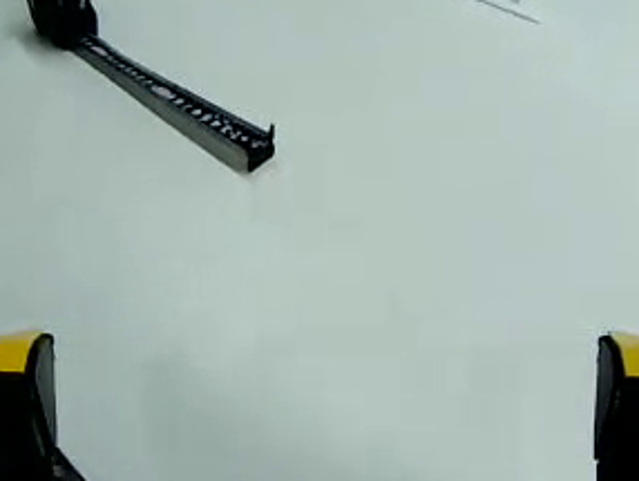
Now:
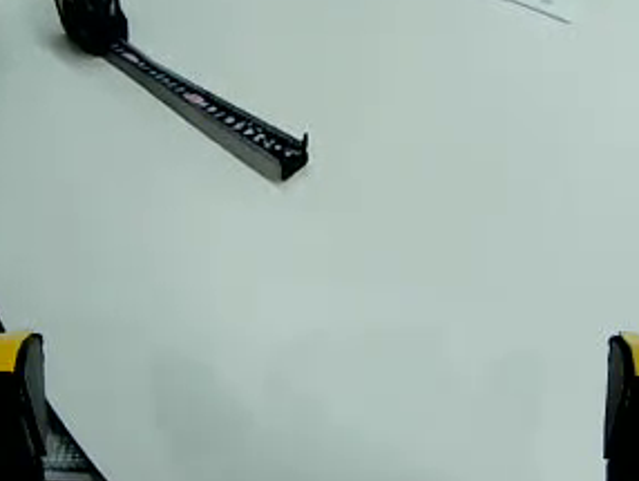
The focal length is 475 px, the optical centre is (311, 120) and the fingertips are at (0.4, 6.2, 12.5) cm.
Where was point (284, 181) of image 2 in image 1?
[251, 172]
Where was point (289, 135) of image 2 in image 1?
[255, 126]
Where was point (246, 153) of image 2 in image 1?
[214, 145]
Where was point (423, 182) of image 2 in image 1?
[391, 177]
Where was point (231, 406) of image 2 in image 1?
[208, 399]
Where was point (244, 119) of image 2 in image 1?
[211, 111]
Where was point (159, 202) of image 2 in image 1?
[128, 194]
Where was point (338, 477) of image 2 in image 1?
[320, 471]
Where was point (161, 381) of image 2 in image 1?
[140, 375]
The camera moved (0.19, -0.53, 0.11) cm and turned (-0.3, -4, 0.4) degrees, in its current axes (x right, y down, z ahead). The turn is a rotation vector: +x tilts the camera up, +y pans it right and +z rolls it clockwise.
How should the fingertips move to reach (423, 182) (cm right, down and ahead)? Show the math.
Match in image 1: (391, 177)
Lens distortion: small
With the camera's turn undone = (391, 177) rotated by (0.3, 4, -0.4) degrees = (426, 175)
Parallax in y = 175 - 182 = -7 px, too small to triangulate
Depth by eye ≈ 29.8 cm
Right of the camera ≈ 7.2 cm
Down from the camera ≈ 4.0 cm
From the fingertips = (right, down, depth) - fingertips = (7.2, 4.0, 29.8) - (0.4, 6.2, 12.5) = (6.8, -2.2, 17.3) cm
Would the fingertips close on that exact spot? no
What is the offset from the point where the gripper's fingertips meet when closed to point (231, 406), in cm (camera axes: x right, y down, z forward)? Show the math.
Match in image 1: (208, 399)
Lens distortion: too large to triangulate
Depth by eye ≈ 18.4 cm
Right of the camera ≈ -3.6 cm
Down from the camera ≈ 12.9 cm
From the fingertips = (right, down, depth) - fingertips = (-3.6, 12.9, 18.4) - (0.4, 6.2, 12.5) = (-4.0, 6.7, 5.9) cm
Would the fingertips close on that exact spot? no
